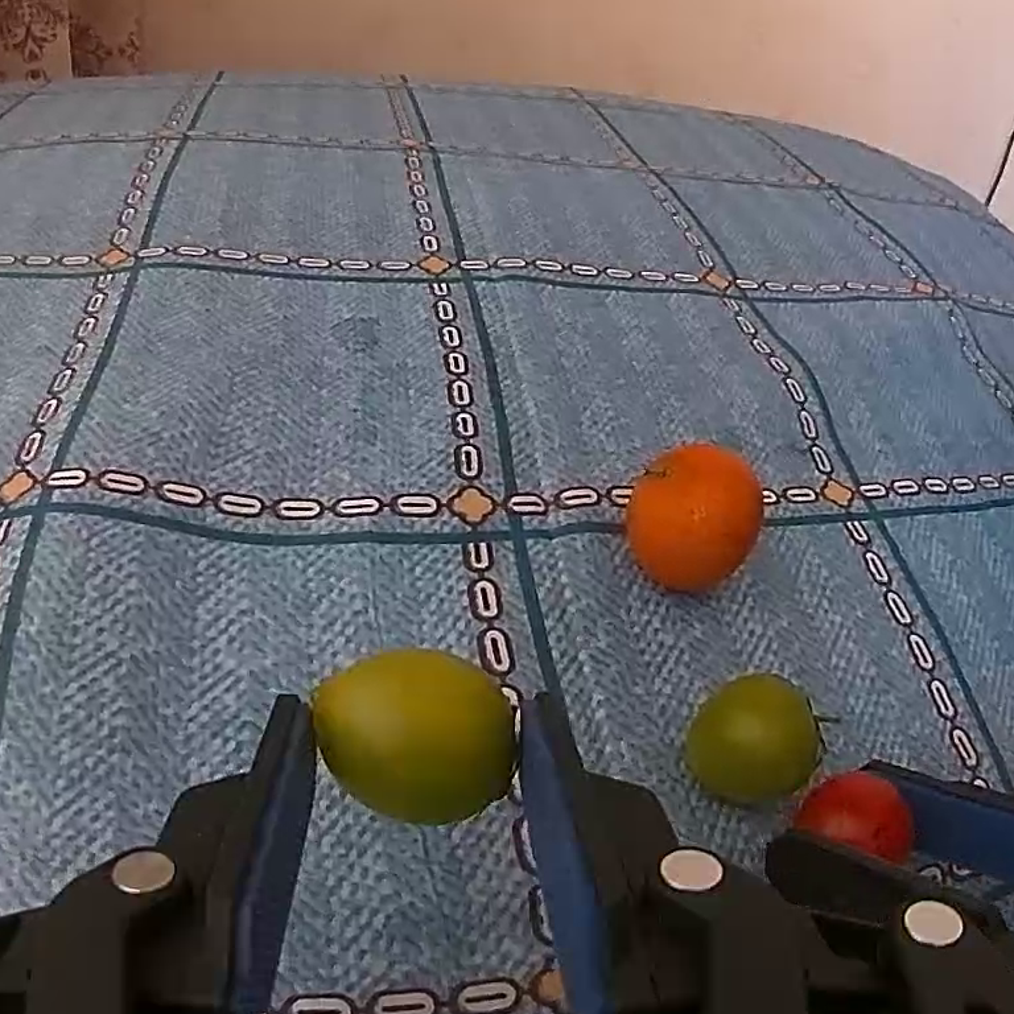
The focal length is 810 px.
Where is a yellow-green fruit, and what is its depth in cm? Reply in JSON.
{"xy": [413, 732], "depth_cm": 11.4}
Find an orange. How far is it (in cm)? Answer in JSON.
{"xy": [692, 516], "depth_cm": 19.1}
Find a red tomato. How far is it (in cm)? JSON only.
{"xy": [854, 808], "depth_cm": 14.6}
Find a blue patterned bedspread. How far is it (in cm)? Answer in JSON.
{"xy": [62, 421], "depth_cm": 22.5}
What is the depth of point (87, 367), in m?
0.24
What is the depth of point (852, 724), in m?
0.18
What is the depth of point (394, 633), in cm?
19.3
